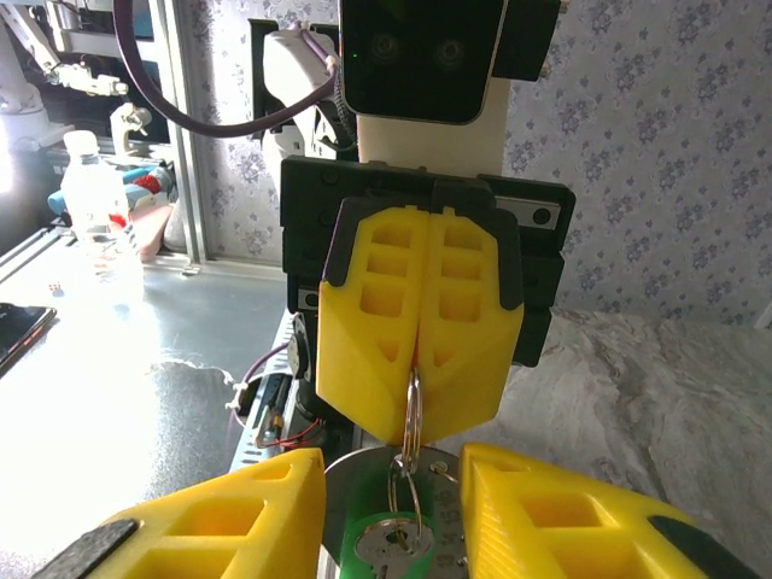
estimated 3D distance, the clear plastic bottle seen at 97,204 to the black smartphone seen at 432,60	60 cm
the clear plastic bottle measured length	24 cm
